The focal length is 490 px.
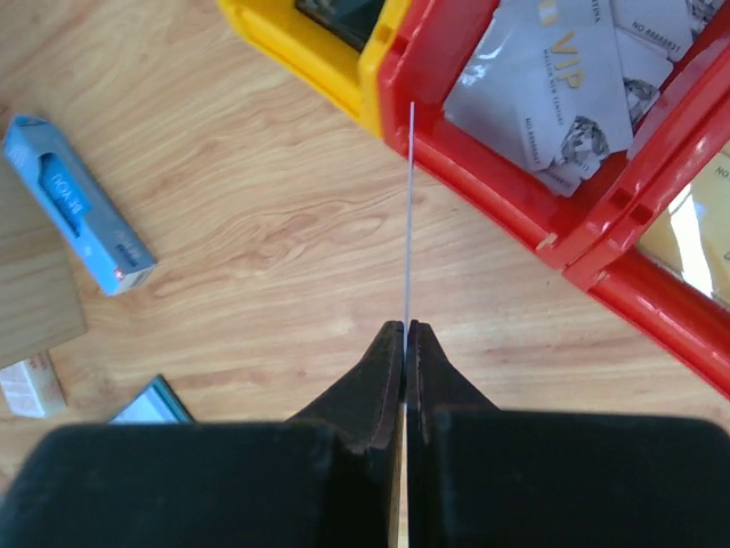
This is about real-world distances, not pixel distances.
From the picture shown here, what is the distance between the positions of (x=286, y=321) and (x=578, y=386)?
0.731ft

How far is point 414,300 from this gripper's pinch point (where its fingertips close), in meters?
0.187

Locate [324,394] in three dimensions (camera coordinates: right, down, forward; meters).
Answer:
(-0.007, 0.021, 0.086)

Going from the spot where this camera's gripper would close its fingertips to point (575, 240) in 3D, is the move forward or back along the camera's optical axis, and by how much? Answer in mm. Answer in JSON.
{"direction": "forward", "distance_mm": 63}

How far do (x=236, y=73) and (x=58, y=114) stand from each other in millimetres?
209

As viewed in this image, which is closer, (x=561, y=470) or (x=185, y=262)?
(x=561, y=470)

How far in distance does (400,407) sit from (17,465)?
86.1cm

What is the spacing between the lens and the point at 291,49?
271mm

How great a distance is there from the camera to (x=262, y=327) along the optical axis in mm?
413

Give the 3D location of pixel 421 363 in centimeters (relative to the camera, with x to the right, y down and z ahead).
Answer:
(1.2, 1.9, 10.2)

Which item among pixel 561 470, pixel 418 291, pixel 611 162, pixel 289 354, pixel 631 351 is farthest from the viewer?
pixel 289 354

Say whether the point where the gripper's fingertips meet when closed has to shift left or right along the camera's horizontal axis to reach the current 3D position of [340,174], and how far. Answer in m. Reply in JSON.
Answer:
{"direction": "left", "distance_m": 0.022}

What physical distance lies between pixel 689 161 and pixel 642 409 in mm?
173

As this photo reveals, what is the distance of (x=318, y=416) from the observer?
0.079m

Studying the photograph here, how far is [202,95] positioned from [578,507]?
15.38 inches

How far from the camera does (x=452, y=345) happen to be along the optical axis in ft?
1.087

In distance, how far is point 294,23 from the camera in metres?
0.281

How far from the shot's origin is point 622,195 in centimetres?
18.7

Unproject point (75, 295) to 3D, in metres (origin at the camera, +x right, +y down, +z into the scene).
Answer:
(-0.295, 0.022, 0.525)

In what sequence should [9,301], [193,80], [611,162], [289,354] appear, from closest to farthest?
[611,162], [193,80], [289,354], [9,301]

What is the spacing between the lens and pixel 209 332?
44.9 cm

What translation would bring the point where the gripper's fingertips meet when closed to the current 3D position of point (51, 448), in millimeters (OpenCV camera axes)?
(-28, -5, -114)

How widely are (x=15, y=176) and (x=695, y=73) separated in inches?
20.93

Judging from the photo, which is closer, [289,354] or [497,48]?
[497,48]

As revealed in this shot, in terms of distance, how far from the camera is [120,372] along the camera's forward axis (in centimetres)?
53.7

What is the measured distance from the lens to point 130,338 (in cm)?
50.8

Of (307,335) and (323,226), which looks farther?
(307,335)
